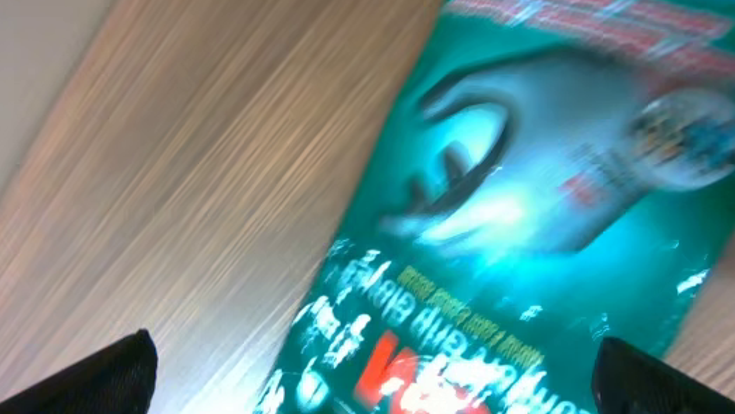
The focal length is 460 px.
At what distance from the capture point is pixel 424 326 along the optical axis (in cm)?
19.2

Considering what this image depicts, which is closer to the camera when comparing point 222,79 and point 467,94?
point 467,94

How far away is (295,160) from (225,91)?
0.200 feet

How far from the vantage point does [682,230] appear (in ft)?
0.50

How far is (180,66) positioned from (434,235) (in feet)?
0.60

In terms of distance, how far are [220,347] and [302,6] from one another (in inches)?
7.42

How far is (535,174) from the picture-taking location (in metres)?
0.17

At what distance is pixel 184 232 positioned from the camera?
0.26m

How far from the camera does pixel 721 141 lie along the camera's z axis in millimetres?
148

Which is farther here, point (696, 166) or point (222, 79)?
point (222, 79)

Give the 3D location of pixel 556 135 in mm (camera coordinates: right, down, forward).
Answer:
(71, -27, 168)

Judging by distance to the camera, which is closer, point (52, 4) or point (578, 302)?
point (578, 302)

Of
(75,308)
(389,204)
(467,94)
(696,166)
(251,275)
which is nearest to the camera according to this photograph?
(696,166)

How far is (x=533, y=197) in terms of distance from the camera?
171 mm

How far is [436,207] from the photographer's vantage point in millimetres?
190

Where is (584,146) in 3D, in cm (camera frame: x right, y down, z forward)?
(7.9, -2.2, 16.4)

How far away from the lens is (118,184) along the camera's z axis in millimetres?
282

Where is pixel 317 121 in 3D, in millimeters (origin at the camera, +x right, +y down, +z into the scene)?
(-25, -44, 232)

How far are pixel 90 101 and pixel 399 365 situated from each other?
254 millimetres

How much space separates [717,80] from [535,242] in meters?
0.08

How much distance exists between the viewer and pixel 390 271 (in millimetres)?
201

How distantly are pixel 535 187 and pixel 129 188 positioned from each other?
0.770 feet

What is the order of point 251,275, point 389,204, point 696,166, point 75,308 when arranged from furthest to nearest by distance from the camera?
point 75,308
point 251,275
point 389,204
point 696,166
